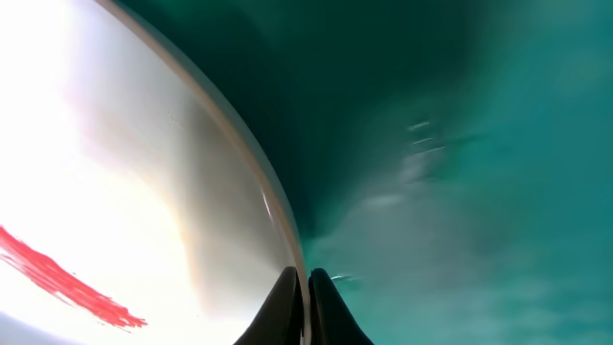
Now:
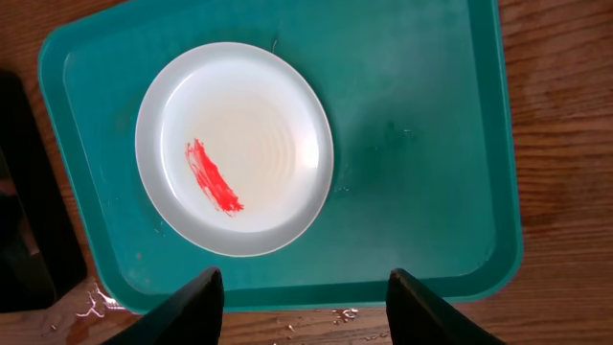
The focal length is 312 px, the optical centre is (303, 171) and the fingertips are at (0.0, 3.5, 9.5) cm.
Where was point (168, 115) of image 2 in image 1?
out of view
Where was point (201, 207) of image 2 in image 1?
[65, 319]
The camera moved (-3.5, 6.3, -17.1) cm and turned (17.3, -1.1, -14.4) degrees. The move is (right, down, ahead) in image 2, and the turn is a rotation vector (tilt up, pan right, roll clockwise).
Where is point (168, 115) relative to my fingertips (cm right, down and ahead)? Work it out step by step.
Same point in image 1: out of view, so can't triangulate
Estimated depth ≈ 29.0 cm
Right of the camera ≈ -12.7 cm
Down from the camera ≈ -5.2 cm
From the fingertips = (right, down, depth) - fingertips = (-12.7, -5.2, 29.0) - (0.0, 3.5, 9.5) = (-12.7, -8.7, 19.5) cm
Between the fingers? no
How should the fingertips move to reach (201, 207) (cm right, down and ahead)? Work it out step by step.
Same point in image 1: (65, 319)
Lens distortion: small
With the camera's turn undone = (65, 319) rotated by (-17.3, 1.1, 14.4) degrees = (-15, 371)
Parallax in x = -15 - 201 = -216 px
Pixels from centre = -15 - 303 = -318 px
Depth = (focal length · move right - pixels from centre · move ahead) / parallax = (312 · (-3.5) - (-318) · (-17.1)) / (-216) = (-1092 - 5437.8) / (-216) = -6529.8 / (-216) = 30.2 cm
Right of the camera = (x - centre x) · depth / focal length = (201 - 303) · 30.2 / 312 = -9.9 cm
Down from the camera = (y - centre y) · depth / focal length = (207 - 171) · 30.2 / 312 = 3.5 cm
From the fingertips = (right, down, depth) - fingertips = (-9.9, 3.5, 30.2) - (0.0, 3.5, 9.5) = (-9.9, 0.0, 20.7) cm
Between the fingers? no
